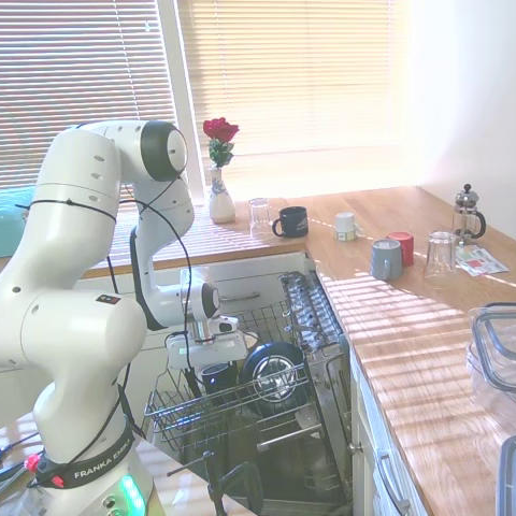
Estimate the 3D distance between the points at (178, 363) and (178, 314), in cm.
19.4
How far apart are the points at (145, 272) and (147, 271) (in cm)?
0.5
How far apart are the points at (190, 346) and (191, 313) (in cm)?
16.1
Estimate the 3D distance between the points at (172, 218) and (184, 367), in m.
0.441
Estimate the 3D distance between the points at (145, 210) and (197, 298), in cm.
23.4
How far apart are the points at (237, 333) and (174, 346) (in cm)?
16.2
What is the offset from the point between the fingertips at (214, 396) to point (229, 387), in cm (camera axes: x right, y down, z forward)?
4.2, -2.6, -0.9
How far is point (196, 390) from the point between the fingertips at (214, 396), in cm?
5.0
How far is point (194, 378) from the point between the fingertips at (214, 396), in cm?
7.2
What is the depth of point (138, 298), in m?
0.924
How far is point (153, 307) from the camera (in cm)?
93.5
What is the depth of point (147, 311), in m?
0.932
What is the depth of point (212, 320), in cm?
105.7
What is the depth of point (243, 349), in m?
1.085
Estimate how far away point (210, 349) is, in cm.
107.9
